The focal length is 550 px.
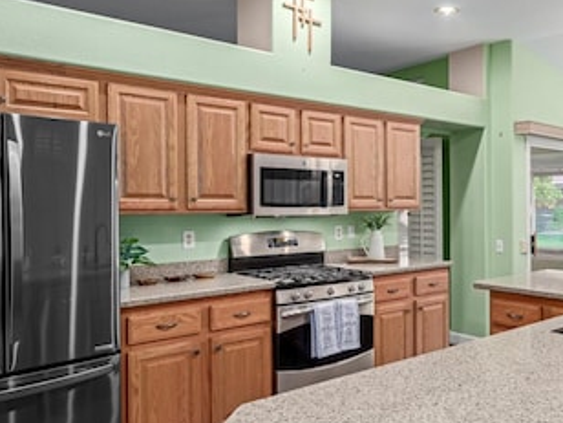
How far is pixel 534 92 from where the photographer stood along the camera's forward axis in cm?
480

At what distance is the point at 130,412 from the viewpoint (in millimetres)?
2944

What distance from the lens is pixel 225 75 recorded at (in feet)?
11.4

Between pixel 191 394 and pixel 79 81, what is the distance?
1.74 metres

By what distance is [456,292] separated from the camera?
4983mm

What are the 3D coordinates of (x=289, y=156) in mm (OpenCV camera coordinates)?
(82, -371, 3785)

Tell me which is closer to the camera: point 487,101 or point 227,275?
point 227,275

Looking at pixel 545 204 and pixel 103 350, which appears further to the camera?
pixel 545 204

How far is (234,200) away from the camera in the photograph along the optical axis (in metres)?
3.60

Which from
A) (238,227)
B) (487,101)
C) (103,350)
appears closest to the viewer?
(103,350)

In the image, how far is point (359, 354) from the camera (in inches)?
144

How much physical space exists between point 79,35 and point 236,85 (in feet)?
2.84

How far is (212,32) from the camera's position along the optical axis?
483 cm

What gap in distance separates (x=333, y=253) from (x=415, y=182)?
3.02ft

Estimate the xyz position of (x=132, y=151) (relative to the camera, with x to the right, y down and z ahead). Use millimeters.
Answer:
(-775, -331, 3262)

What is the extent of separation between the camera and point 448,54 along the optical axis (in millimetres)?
5044

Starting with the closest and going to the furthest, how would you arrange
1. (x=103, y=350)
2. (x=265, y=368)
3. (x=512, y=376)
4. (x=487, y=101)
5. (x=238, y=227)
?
(x=512, y=376) → (x=103, y=350) → (x=265, y=368) → (x=238, y=227) → (x=487, y=101)

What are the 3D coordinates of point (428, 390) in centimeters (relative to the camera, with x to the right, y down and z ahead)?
(38, 47, 137)

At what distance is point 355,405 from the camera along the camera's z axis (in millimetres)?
1321

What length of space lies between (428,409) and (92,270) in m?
1.87

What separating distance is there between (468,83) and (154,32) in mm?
2891

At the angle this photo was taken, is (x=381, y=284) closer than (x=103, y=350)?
No

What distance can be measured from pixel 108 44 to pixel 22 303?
1.40 m
